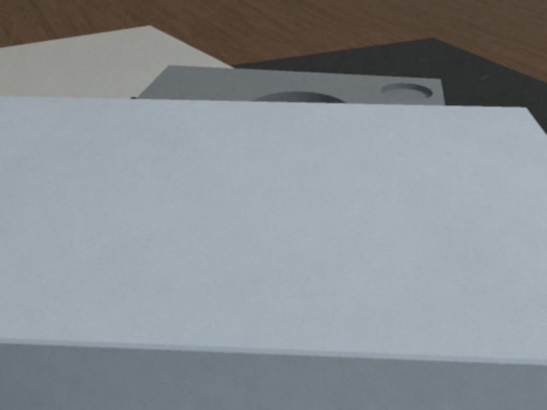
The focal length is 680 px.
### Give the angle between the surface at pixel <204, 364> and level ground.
approx. 90°

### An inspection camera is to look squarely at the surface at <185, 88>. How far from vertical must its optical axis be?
approx. 0°

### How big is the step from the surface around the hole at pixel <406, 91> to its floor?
approx. 0.3 cm

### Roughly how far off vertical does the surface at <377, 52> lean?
approx. 90°

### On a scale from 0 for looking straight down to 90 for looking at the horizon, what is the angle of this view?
approx. 61°

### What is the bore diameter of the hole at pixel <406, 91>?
approx. 2.8 cm

